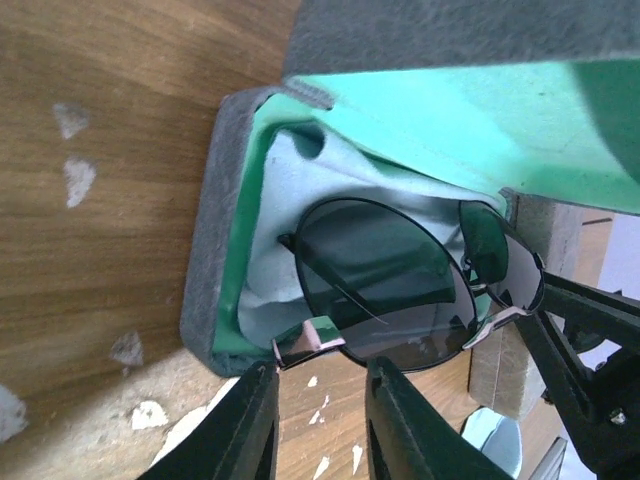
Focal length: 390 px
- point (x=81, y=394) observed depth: 0.083 m
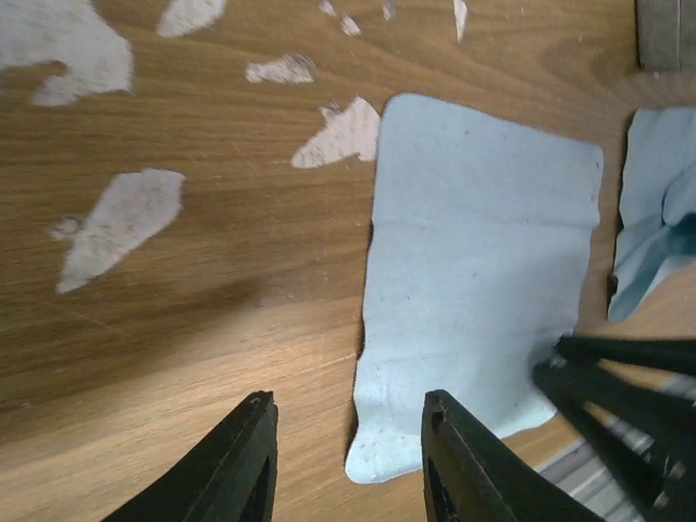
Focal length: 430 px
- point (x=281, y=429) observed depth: 0.135 m
